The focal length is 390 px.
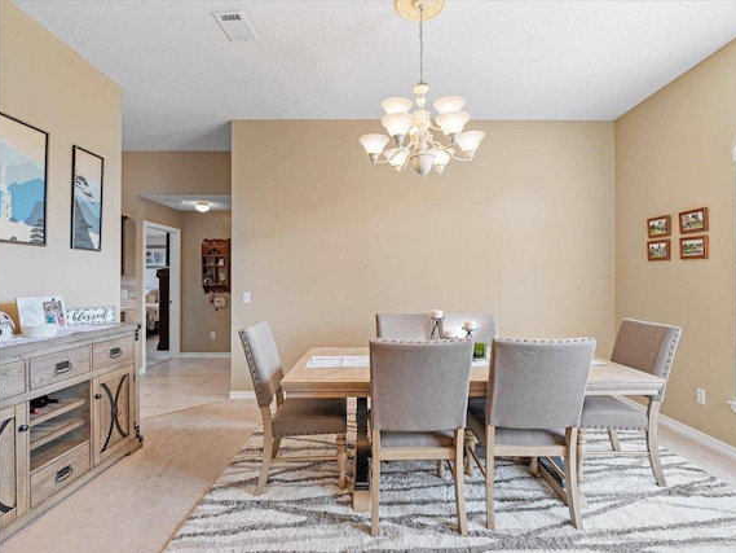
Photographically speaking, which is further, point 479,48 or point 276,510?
point 479,48

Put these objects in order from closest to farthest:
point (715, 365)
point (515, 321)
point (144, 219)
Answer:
point (715, 365)
point (515, 321)
point (144, 219)

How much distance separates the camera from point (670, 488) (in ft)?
7.33

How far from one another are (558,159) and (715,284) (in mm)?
1851

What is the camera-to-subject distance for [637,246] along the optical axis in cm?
365

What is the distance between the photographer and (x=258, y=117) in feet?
13.1

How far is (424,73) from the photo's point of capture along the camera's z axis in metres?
3.14

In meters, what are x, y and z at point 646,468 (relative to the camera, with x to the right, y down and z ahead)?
(1.82, 1.25, 2.48)

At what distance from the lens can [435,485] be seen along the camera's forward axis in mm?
2323

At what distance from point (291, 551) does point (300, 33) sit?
9.85 feet

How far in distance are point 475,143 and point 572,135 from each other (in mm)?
2359

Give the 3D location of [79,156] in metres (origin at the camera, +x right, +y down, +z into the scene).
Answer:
(-2.14, -0.89, 2.95)

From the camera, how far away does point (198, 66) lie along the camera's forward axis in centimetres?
306

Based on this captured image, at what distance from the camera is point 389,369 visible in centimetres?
180

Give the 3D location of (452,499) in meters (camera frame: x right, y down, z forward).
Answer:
(0.47, 1.25, 2.16)

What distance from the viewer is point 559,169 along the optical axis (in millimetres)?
4005

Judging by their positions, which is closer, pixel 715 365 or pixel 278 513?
pixel 278 513

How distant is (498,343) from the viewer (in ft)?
5.99

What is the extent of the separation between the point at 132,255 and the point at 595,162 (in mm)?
5786

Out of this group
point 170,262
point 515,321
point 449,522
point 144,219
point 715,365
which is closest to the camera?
point 449,522

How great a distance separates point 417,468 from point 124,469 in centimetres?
194

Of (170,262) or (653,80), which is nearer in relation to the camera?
(653,80)

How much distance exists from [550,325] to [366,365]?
253cm
